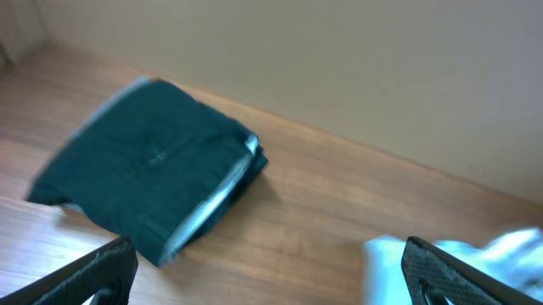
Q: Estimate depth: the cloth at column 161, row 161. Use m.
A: The depth is 0.397 m.
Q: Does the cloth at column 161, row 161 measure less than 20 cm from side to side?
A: no
